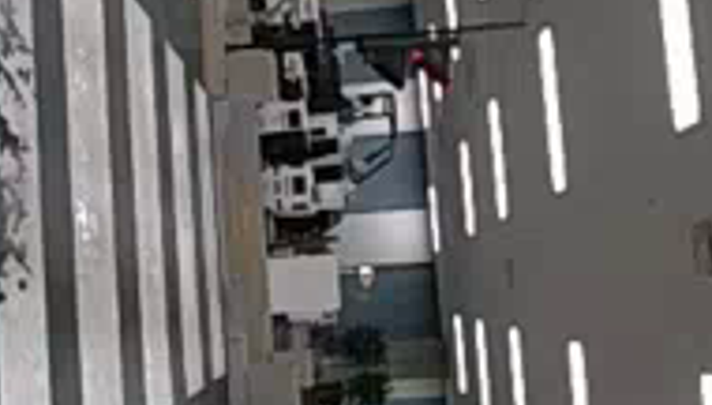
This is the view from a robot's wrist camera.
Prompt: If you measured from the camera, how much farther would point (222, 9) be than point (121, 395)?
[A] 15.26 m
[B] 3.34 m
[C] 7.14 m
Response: [B]

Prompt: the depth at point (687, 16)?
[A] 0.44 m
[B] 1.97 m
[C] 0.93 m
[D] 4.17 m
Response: [D]

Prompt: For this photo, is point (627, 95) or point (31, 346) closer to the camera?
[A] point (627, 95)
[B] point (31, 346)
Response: [B]

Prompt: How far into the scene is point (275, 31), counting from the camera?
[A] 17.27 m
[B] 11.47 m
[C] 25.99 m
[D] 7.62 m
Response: [D]

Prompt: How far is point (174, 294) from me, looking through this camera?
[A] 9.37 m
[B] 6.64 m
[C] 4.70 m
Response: [C]

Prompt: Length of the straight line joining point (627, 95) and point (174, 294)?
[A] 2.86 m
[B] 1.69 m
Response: [A]

